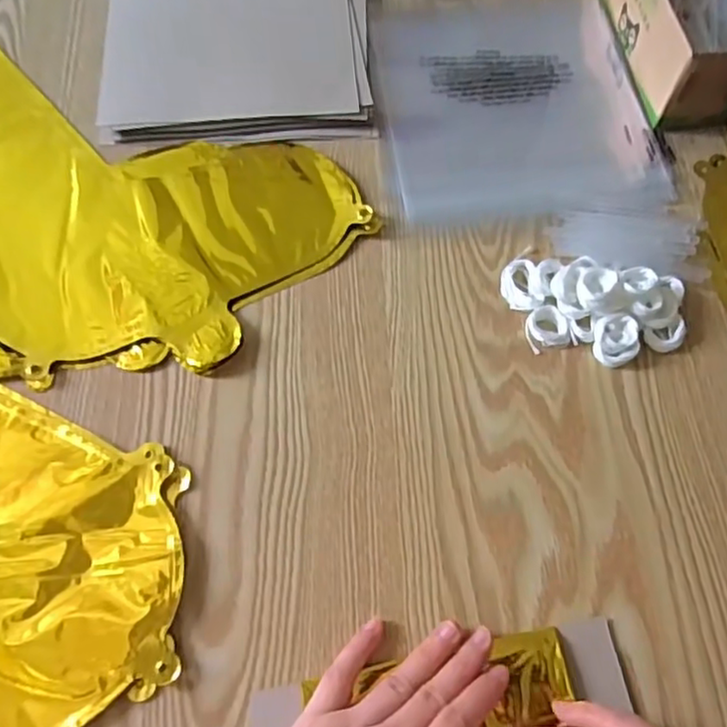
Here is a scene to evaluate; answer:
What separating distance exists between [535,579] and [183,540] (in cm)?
20.0

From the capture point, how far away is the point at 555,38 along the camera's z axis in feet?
1.81

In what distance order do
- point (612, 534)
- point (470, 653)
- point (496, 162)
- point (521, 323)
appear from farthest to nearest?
point (496, 162)
point (521, 323)
point (612, 534)
point (470, 653)

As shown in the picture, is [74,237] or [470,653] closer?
[470,653]

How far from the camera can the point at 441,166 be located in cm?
49.6

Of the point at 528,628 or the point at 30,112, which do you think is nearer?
the point at 528,628

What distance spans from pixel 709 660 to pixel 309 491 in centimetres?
24.1

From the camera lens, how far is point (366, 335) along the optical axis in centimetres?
43.2

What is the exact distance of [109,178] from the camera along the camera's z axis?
0.50m

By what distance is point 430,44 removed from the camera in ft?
1.81

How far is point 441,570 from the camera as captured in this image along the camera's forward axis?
365 mm

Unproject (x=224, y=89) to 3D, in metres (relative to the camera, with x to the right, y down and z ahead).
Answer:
(-0.114, -0.225, 0.548)

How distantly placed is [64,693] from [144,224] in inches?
11.64

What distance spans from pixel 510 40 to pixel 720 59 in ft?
0.57

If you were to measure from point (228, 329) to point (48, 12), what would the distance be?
364mm

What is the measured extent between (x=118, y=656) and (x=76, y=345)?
193mm

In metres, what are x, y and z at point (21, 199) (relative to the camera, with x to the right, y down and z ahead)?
(-0.244, -0.117, 0.489)

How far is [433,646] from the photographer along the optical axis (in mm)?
336

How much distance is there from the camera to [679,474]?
384mm

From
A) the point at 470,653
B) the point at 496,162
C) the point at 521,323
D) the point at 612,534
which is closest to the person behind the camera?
the point at 470,653

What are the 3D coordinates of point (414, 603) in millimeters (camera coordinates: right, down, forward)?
(28, 133, 357)

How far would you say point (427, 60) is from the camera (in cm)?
54.4

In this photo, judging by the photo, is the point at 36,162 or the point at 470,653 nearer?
the point at 470,653
